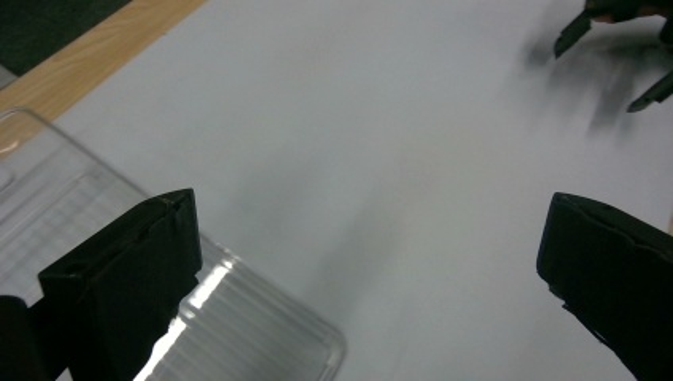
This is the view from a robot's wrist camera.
The distance from the camera to the tray at (238, 326) is 0.237 m.
The distance between the lens and pixel (181, 324) is 0.235 m.
In this image, the depth of pixel (634, 329) is roughly 0.065 m.
Between pixel (299, 299) and pixel (418, 107), the one that comes first in depth is pixel (299, 299).
